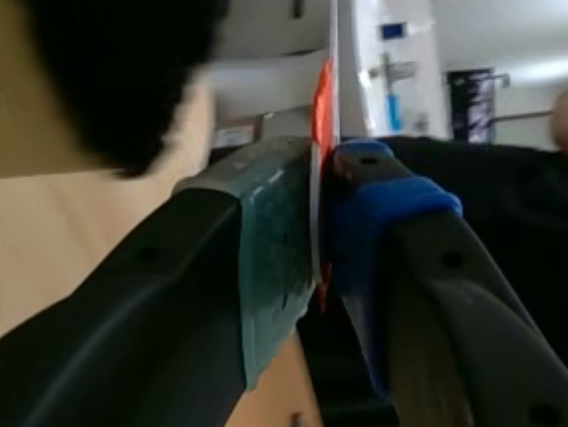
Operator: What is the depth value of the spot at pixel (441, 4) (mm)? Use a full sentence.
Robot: The distance from the camera to the spot at pixel (441, 4) is 2637 millimetres.
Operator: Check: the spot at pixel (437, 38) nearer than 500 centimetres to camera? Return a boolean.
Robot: true
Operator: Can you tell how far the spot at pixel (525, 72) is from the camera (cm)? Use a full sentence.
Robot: Measured from the camera, the spot at pixel (525, 72) is 295.2 centimetres away.
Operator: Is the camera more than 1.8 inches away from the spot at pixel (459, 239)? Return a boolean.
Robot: true
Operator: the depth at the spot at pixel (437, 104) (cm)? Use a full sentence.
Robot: Measured from the camera, the spot at pixel (437, 104) is 254.6 centimetres away.
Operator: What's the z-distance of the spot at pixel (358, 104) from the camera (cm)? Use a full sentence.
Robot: The camera sees the spot at pixel (358, 104) at a depth of 220.0 centimetres.
